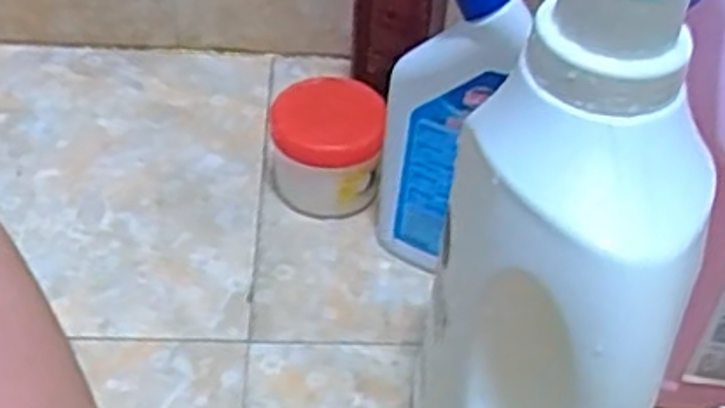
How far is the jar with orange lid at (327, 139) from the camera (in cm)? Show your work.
Edges: (326, 75), (326, 218)
Physical size: about 10.0 cm
Size in the image = 218 - 75 = 143 px
Focal length: about 980 px
Distance = focal length * physical size / size in the image = 980 * 10.0 / 143 = 68.5 cm
